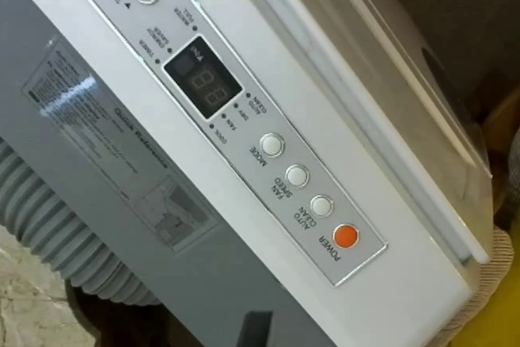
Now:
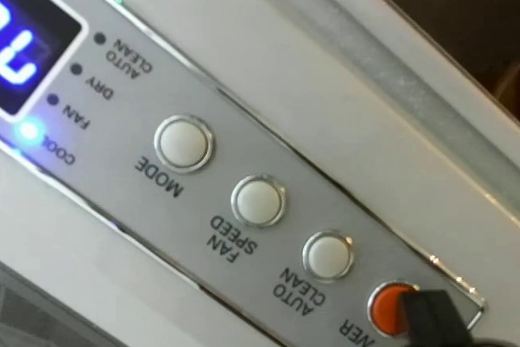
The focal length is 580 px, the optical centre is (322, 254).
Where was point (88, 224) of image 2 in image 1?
[225, 169]
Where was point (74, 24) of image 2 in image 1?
[239, 87]
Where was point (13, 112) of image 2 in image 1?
[207, 117]
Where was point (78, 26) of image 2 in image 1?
[241, 88]
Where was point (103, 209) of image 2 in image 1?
[232, 164]
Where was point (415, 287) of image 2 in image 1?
[356, 230]
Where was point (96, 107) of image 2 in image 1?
[240, 122]
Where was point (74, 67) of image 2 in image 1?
[235, 104]
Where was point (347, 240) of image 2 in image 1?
[331, 201]
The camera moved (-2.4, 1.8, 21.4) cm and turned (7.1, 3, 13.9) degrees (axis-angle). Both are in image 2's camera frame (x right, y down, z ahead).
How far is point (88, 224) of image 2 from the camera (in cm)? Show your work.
In image 1: (225, 169)
Lens distortion: small
Without the rotation = (225, 169) rotated by (-7.1, -3, -13.9) degrees = (186, 270)
Disparity in x = 186 - 88 = 98 px
Pixels from centre = 186 - 322 = -136 px
Depth = (focal length * move right - pixels from centre * move ahead) / disparity = (580 * (-2.4) - (-136) * 21.4) / 98 = (-1392 - (-2910.4)) / 98 = 1518.4 / 98 = 15.5 cm
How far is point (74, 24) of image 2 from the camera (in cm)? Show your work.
In image 1: (239, 87)
Lens distortion: small
Without the rotation = (239, 87) rotated by (-7.1, -3, -13.9) degrees = (182, 188)
Disparity in y = 188 - 24 = 164 px
Pixels from centre = 188 - 254 = -66 px
Depth = (focal length * move down - pixels from centre * move ahead) / disparity = (580 * 1.8 - (-66) * 21.4) / 164 = (1044 - (-1412.4)) / 164 = 2456.4 / 164 = 15.0 cm
